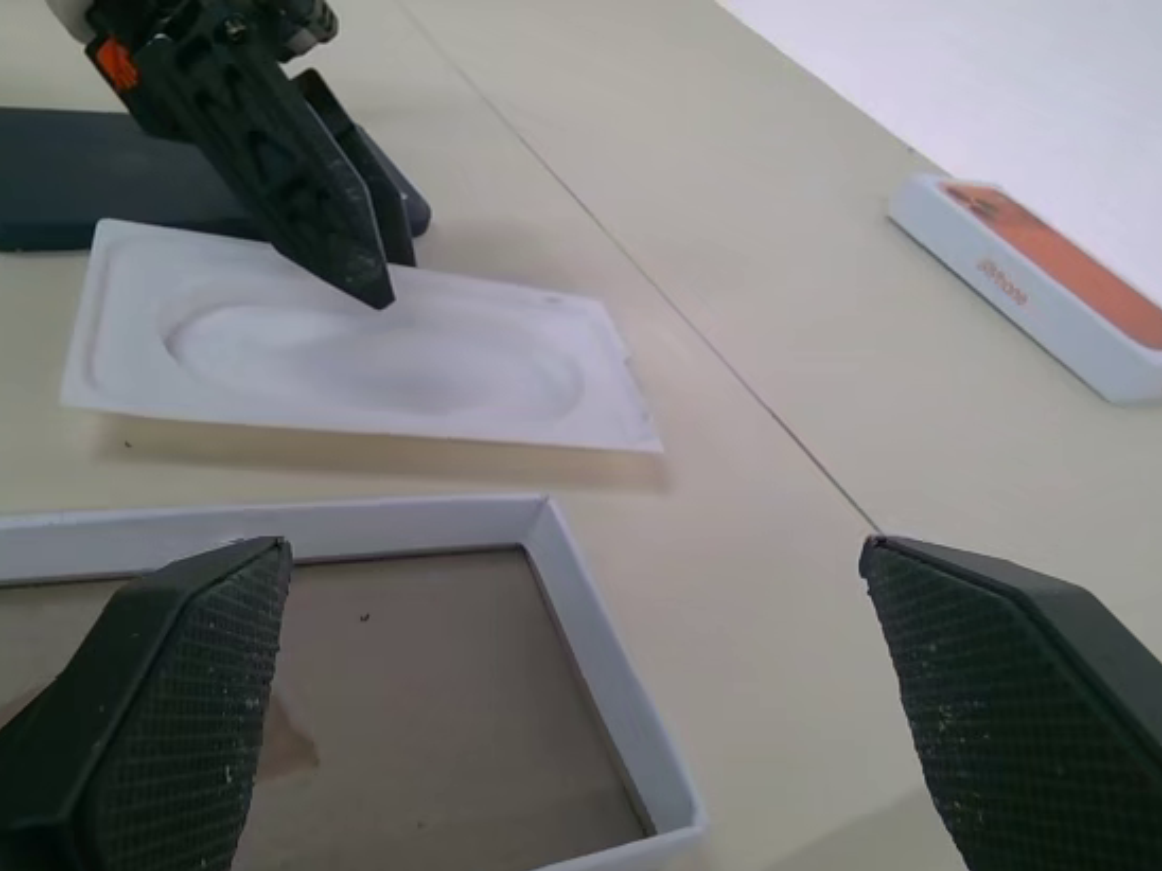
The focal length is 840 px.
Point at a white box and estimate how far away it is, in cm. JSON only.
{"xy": [1124, 348], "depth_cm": 43.5}
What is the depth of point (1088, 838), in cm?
6.4
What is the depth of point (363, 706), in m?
0.19
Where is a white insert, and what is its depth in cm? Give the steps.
Position in the image: (202, 327)
Edge pixels: (80, 311), (640, 394)
Span in pixels = √((640 − 80)² + (394 − 311)²) = 566 px
Real span ≈ 18.3 cm
Depth = focal length × real span ÷ span in pixels = 840 × 18.3 ÷ 566 = 27.2 cm
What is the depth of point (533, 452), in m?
0.27
